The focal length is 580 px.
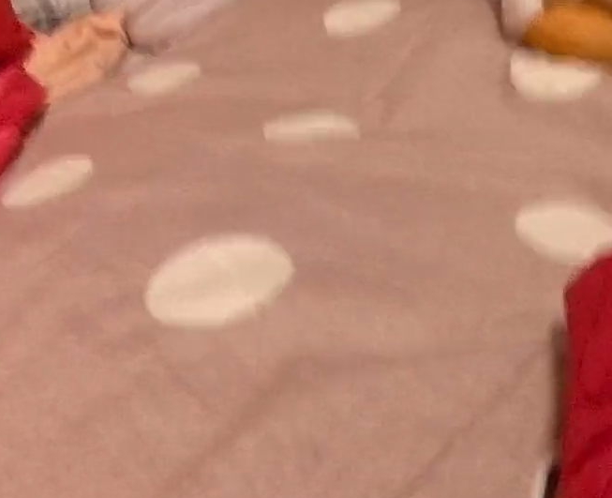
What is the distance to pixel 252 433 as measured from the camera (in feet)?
0.636

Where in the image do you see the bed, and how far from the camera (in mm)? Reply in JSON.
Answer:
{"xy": [167, 425], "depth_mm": 200}

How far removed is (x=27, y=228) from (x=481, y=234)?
26.8 cm

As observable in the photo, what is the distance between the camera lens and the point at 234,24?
0.572 metres

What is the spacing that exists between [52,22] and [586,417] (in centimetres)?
77.4

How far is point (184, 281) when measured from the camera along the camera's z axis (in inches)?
10.66

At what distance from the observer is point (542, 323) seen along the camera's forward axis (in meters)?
0.235

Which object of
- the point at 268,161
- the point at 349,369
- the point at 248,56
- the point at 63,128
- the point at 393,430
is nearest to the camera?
the point at 393,430

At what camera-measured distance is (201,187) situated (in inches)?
13.69

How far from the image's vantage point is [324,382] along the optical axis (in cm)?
21.2

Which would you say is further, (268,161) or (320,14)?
(320,14)

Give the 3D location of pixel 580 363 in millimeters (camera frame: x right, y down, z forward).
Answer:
(83, 33, 158)

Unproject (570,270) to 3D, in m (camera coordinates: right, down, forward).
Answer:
(0.130, 0.007, 0.267)

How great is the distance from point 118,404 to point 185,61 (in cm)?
42.0

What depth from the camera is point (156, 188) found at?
0.354 m

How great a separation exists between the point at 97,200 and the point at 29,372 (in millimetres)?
146

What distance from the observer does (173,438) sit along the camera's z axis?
0.638ft

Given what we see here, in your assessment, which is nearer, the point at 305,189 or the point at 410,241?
the point at 410,241
